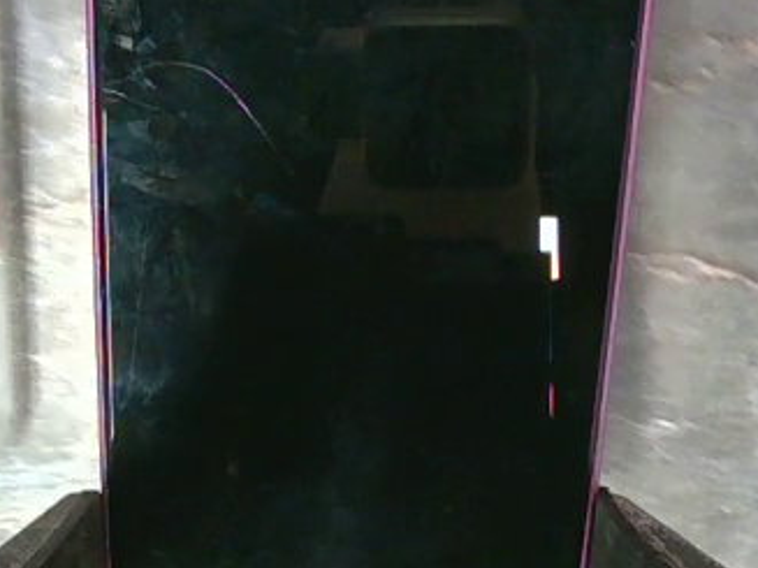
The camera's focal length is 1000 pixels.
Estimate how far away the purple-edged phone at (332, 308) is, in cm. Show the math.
Actual span: about 7.1 cm
Opposite edges: (100, 304), (612, 315)
Span in pixels = sqrt((612 - 100)^2 + (315 - 304)^2) = 512 px
Depth = focal length * actual span / span in pixels = 1000 * 7.1 / 512 = 13.9 cm
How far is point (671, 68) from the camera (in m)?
0.16
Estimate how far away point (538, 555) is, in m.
0.15
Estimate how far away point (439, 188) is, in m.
0.13
